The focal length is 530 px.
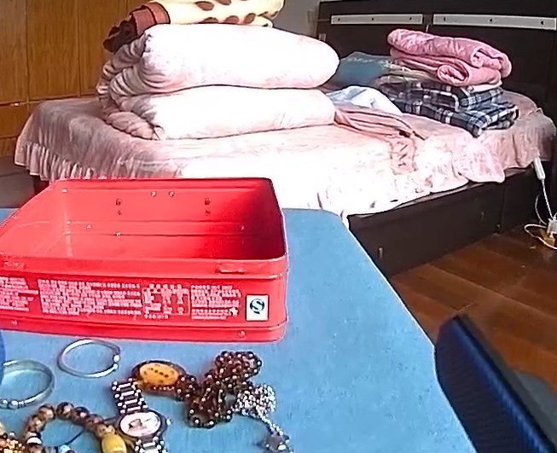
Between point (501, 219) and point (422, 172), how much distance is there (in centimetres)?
62.7

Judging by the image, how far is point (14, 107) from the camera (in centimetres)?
326.3

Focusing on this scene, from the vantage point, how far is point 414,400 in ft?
1.08

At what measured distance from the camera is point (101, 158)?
5.007ft

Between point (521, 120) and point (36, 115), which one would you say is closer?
point (521, 120)

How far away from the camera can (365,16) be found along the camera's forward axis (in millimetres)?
3198

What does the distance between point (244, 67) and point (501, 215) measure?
4.121 feet

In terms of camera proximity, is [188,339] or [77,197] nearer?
[188,339]

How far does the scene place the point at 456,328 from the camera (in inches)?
4.08

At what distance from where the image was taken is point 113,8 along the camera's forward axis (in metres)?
3.48

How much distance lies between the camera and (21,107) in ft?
10.80

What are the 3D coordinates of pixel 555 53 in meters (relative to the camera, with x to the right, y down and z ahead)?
(1.407, -0.815, 2.256)

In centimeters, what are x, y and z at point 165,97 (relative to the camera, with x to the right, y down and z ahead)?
(-31.0, -35.6, 140.1)

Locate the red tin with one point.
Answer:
(132,272)

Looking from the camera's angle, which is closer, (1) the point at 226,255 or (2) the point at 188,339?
(2) the point at 188,339

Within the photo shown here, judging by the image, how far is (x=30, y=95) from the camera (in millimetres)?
3304

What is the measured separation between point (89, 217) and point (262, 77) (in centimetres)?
103.2

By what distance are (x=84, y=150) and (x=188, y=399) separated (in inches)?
59.38
